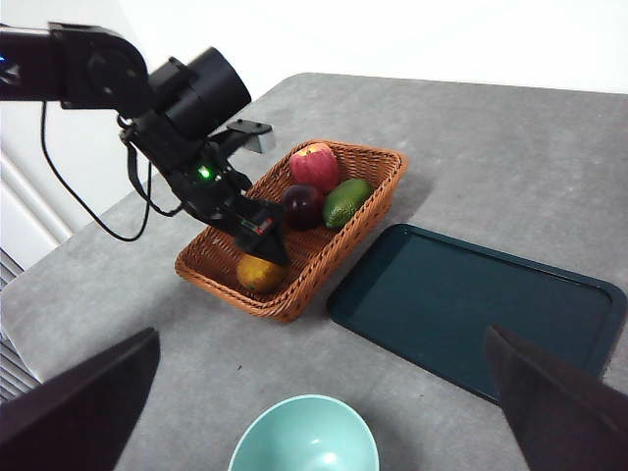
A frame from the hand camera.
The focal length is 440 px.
Someone wants to drag the dark teal rectangular tray at column 424, row 294 to the bowl at column 312, row 432. Do they drag it right or left in the picture? Return JSON.
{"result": "left"}

I need the image direction: is the dark teal rectangular tray at column 424, row 294 up or down from the bowl at column 312, row 432 in this shot? Return JSON.
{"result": "up"}

Will moving the gripper forward by 0.09 metres undershoot the bowl at column 312, row 432 at the fingertips? Return JSON.
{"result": true}

